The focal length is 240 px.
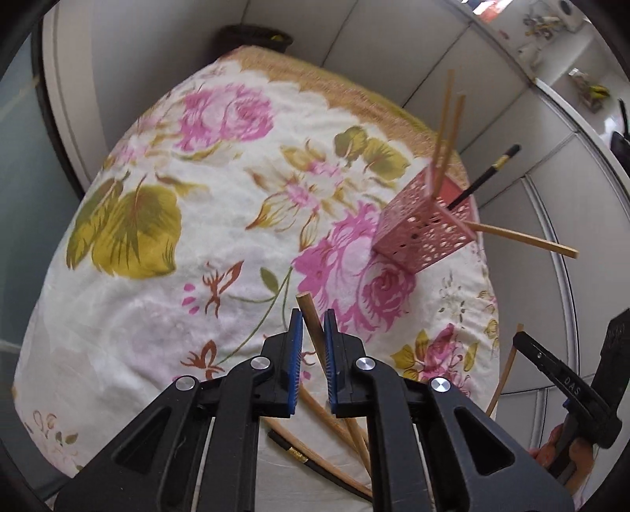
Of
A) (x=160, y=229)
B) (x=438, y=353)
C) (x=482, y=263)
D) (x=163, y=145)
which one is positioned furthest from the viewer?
(x=482, y=263)

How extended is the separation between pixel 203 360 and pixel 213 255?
93 mm

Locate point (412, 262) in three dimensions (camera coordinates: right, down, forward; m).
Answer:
(0.118, 0.005, 0.277)

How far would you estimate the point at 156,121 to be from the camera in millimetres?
235

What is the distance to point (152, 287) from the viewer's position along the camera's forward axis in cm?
17.0

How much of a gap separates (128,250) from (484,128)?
4.441 ft

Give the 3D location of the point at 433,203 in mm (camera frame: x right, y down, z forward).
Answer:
(111, -50, 204)

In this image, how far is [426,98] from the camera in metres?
0.818

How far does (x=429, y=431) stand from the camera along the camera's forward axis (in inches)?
2.06

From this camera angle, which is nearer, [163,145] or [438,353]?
[163,145]

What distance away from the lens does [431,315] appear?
0.278 meters

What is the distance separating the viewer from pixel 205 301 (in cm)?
18.7

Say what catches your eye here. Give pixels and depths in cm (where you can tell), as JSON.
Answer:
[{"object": "loose chopsticks", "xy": [347, 429], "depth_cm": 18.0}, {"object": "floral tablecloth", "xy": [158, 295], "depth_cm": 17.0}, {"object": "wooden chopstick", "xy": [311, 327]}]

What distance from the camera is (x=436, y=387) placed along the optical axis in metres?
0.062

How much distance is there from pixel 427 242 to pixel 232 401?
24.1cm

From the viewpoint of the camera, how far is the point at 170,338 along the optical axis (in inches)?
6.39

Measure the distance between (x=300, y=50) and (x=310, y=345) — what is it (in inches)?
41.46

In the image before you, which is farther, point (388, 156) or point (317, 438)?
point (388, 156)
